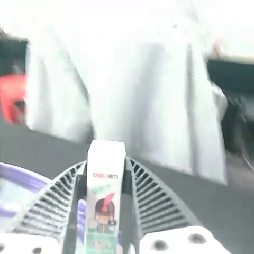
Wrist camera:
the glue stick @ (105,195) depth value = 12.2 cm
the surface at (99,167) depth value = 11.8 cm
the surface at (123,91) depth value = 56.1 cm
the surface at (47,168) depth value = 49.7 cm
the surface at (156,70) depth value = 52.6 cm
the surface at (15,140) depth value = 59.4 cm
